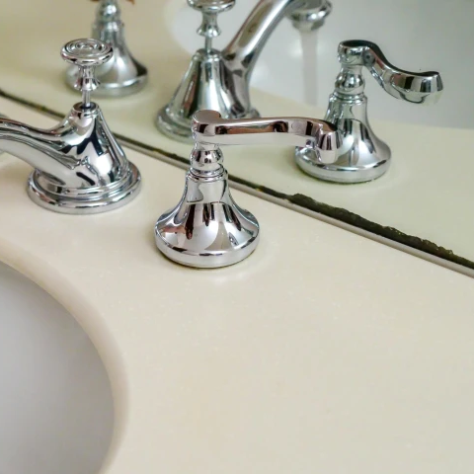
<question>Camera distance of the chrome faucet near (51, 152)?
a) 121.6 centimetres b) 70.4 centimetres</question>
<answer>b</answer>
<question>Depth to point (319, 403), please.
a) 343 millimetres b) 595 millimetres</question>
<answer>b</answer>
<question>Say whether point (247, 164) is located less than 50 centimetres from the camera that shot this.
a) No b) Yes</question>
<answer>a</answer>
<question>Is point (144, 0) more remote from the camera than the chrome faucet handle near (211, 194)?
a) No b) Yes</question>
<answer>b</answer>
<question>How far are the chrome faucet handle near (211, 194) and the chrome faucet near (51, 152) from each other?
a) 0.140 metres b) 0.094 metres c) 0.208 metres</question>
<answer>b</answer>
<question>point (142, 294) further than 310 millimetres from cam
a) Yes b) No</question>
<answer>a</answer>
